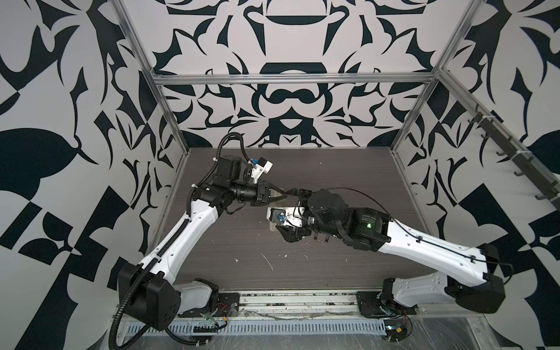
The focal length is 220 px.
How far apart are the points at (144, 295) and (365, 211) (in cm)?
44.8
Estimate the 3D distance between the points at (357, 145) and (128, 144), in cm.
110.3
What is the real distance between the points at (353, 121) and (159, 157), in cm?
97.5
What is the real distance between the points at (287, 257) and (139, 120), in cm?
80.9
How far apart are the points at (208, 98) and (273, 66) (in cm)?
34.2
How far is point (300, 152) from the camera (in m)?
1.29
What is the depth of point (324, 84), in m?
1.00
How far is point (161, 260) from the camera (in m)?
0.42
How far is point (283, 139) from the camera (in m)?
1.24
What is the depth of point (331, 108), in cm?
109.2
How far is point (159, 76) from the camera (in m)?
0.93
